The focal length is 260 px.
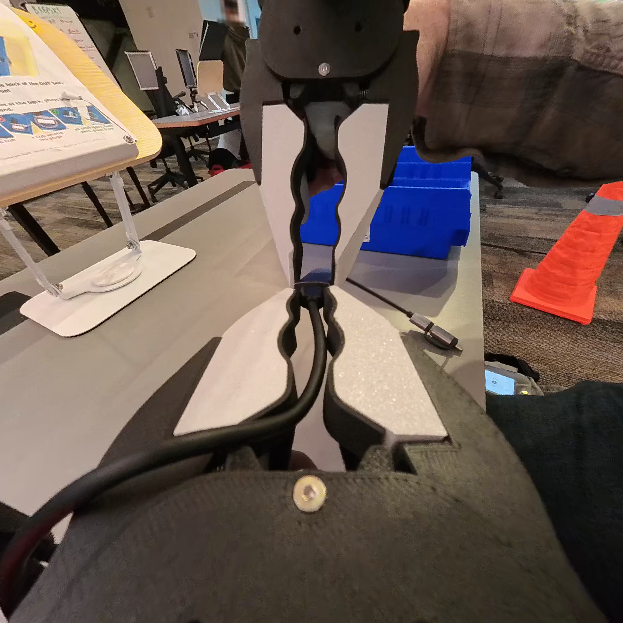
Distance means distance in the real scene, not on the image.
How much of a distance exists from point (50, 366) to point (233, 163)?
295.4 centimetres

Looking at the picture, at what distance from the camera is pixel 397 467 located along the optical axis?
0.203ft

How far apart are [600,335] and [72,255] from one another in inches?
70.14

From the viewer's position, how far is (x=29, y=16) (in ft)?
1.165

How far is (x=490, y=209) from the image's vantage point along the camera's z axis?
6.711 feet

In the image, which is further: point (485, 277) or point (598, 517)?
point (485, 277)

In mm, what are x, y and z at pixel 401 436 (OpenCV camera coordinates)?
(21, 29, 62)

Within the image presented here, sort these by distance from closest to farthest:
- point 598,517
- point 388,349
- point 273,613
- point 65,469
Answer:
1. point 273,613
2. point 388,349
3. point 598,517
4. point 65,469

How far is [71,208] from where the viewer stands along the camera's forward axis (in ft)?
10.100

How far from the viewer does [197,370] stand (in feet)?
0.263

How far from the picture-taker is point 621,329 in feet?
3.623

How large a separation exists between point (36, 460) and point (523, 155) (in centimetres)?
48.8

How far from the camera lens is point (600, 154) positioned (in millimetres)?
205

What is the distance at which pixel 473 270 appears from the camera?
35.5cm

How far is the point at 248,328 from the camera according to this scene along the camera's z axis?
98 mm

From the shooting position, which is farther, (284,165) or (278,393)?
(284,165)

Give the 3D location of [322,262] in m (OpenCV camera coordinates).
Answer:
(0.018, -0.078, 0.409)

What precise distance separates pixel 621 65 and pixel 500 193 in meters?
2.537

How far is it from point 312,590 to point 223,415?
0.129 feet

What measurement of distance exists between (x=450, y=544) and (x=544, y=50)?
0.893ft

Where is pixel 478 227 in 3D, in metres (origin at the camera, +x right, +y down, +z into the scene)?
(0.279, -0.141, 0.437)

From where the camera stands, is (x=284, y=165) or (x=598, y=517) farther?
(x=598, y=517)

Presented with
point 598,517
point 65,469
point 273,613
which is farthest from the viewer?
point 65,469
